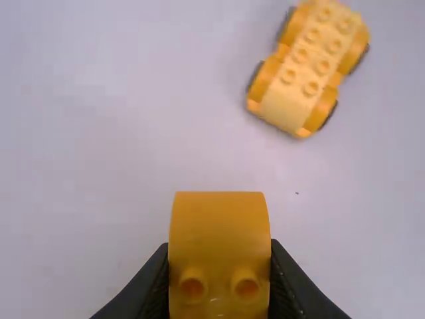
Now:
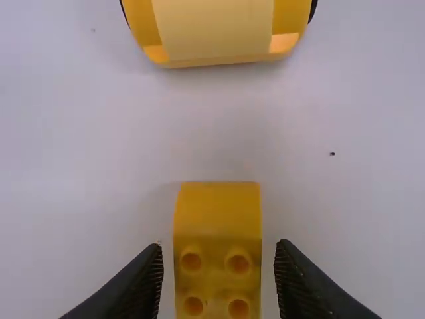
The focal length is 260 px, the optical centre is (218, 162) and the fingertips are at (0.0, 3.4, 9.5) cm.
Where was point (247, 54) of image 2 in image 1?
[288, 127]
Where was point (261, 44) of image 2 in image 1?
[295, 128]
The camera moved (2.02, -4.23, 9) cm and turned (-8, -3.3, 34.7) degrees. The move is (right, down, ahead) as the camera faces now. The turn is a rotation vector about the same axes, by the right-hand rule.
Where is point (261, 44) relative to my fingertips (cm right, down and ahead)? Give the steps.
Match in image 1: (295, 128)
Lens distortion: small
With the camera's turn undone = (295, 128) rotated by (8, 3.3, -34.7) degrees = (268, 46)
Disparity in x = 268 − 261 = 7 px, too small to triangulate
Depth by eye ≈ 7.8 cm
Right of the camera = (x − centre x) × depth ÷ focal length = (261 − 218) × 7.8 ÷ 260 = 1.3 cm
Down from the camera = (y − centre y) × depth ÷ focal length = (44 − 162) × 7.8 ÷ 260 = -3.5 cm
From the fingertips = (right, down, depth) − fingertips = (1.3, -3.5, 7.8) − (0.0, 3.4, 9.5) = (1.3, -6.9, -1.7) cm
Would closing now pinch that exact spot? no
